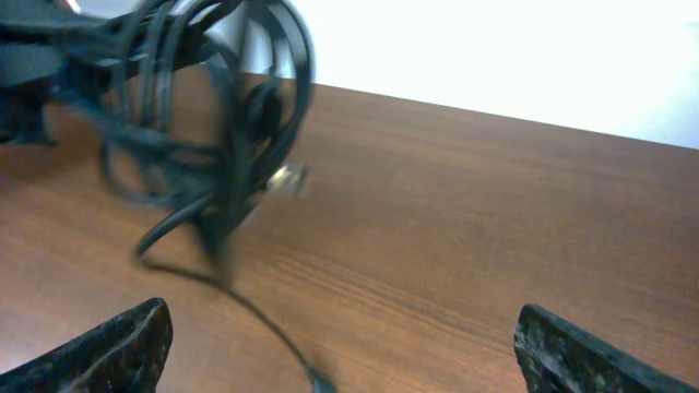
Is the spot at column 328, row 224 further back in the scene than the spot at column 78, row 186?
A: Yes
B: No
B

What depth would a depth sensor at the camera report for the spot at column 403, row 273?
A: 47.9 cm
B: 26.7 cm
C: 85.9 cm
A

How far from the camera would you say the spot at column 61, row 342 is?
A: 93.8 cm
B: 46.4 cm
B

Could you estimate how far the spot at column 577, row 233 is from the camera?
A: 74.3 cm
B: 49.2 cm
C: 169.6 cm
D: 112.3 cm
B

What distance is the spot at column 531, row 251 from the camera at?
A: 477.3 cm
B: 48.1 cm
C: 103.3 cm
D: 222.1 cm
B

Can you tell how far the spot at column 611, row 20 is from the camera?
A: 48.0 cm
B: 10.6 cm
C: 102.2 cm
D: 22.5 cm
A

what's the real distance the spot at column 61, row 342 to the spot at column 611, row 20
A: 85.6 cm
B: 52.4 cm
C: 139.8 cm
A

